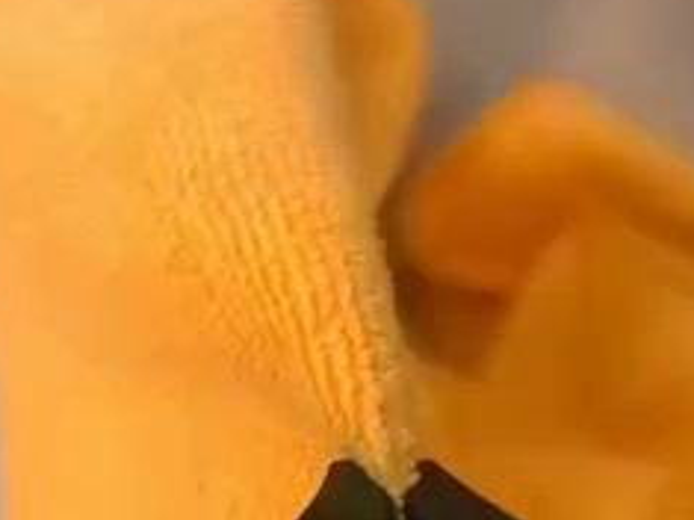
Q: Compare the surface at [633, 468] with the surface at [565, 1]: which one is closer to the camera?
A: The surface at [633, 468], I think.
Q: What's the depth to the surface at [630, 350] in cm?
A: Its depth is about 17.6 cm.
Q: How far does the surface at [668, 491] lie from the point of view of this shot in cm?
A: It's roughly 16.4 cm from the lens.
